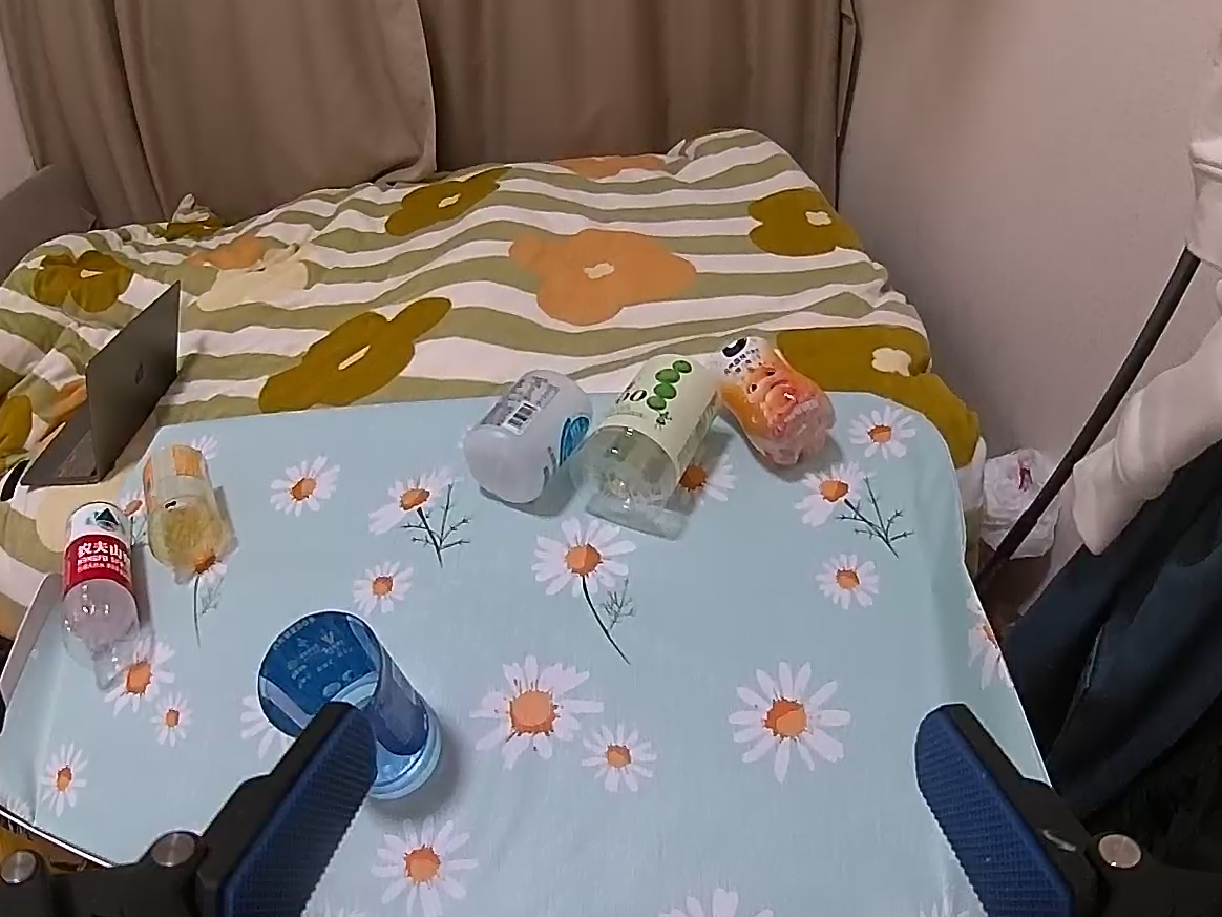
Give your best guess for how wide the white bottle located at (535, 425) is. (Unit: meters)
Approximately 0.059 meters.
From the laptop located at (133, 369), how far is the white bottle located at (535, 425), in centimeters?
Looks like 82.9 centimeters.
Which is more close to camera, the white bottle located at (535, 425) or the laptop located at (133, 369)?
The white bottle is in front.
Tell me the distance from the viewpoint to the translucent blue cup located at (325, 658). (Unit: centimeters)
Roughly 29.6 centimeters.
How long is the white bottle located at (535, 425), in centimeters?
It's about 9.3 centimeters long.
